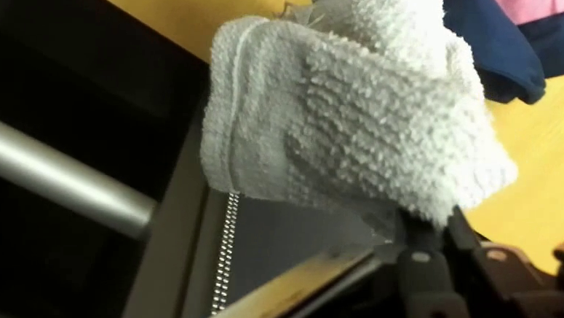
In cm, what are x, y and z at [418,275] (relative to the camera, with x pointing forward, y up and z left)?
(11.0, -2.5, -2.9)

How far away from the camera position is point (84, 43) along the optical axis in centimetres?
57.1

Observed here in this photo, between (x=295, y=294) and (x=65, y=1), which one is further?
(x=65, y=1)

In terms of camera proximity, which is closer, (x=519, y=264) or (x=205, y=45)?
(x=519, y=264)

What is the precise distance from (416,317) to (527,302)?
0.022 m

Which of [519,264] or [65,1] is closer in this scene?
[519,264]

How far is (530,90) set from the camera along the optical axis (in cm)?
41.0

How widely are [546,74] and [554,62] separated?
17 millimetres

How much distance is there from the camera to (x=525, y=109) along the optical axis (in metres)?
0.585

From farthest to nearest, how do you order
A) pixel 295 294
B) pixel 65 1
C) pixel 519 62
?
pixel 65 1 > pixel 519 62 > pixel 295 294

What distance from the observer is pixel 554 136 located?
1.966 ft

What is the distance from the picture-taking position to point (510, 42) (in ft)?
1.333

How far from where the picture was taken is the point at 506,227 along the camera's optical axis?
2.149 feet

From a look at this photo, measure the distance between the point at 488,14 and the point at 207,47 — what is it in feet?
0.929

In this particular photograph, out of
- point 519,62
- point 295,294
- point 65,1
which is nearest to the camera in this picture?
point 295,294

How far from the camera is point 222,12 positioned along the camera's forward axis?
1.803 feet

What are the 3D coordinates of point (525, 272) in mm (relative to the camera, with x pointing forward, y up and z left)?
(112, -25, -54)

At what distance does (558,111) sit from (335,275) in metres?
0.569

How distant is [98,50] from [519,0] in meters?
0.408

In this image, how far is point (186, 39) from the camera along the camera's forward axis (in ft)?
1.842

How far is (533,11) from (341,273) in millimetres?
401

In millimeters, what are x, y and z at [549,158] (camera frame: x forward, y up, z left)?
(612, 1, -321)

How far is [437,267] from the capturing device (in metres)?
0.114
